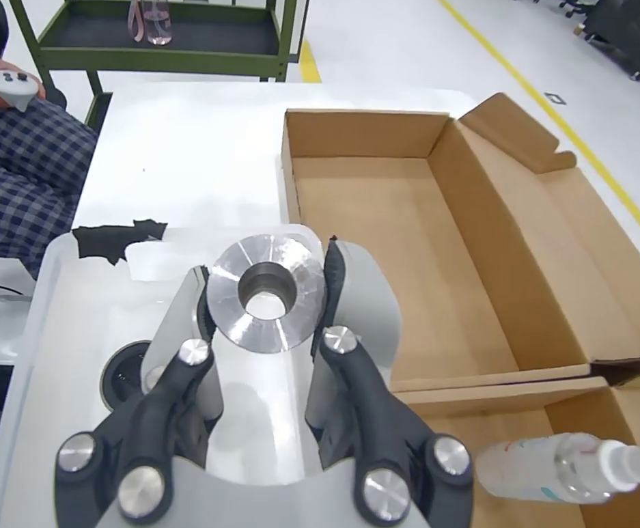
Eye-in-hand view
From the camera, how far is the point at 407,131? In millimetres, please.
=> 434
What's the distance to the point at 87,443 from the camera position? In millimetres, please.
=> 63
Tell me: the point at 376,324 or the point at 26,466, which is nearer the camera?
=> point at 376,324
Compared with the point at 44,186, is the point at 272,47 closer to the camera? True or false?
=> False.
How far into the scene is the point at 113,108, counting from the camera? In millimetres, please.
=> 441
